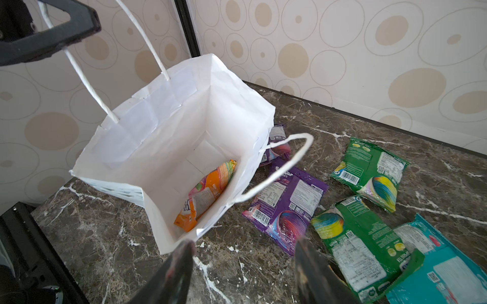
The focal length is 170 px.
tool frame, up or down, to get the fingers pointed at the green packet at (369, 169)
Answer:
To aim directly at the green packet at (369, 169), the end effector must shift, in its own frame, down.
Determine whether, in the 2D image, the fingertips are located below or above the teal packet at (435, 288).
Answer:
The fingertips appear above the teal packet at (435, 288) in the 2D image.
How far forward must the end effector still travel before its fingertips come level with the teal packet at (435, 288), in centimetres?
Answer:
The teal packet at (435, 288) lies ahead of the gripper tips, along the gripper axis, by 8 centimetres.
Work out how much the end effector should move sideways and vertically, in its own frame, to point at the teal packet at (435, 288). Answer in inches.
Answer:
Aligning the claw with the teal packet at (435, 288) in the gripper frame takes 12 inches to the right and 8 inches down.
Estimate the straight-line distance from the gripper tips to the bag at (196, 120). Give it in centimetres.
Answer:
The bag at (196, 120) sits 25 centimetres from the gripper's fingertips.
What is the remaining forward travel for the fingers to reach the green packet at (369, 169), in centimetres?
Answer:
The remaining forward travel before the fingers are even with the green packet at (369, 169) is 27 centimetres.
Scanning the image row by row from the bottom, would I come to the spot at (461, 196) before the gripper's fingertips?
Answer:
No.
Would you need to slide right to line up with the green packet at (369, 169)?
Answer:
Yes
